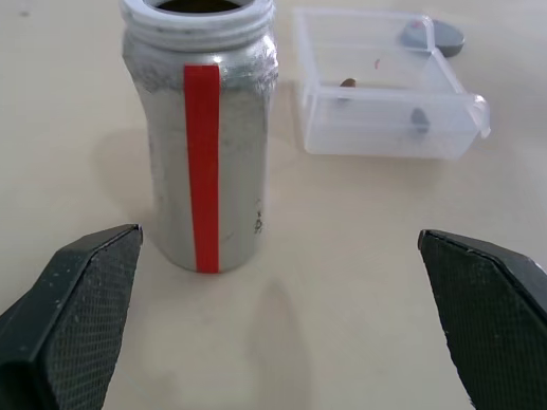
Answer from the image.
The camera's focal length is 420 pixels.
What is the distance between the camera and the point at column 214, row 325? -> 169 millimetres
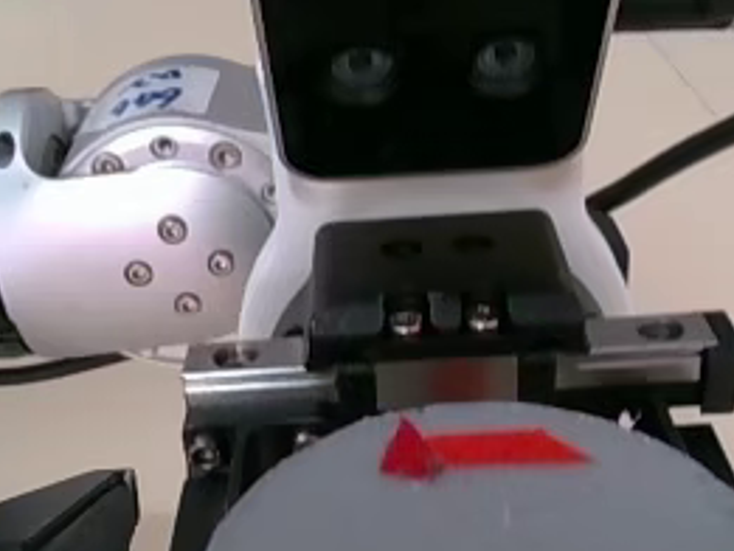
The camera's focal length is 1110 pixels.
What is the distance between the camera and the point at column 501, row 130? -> 146 millimetres
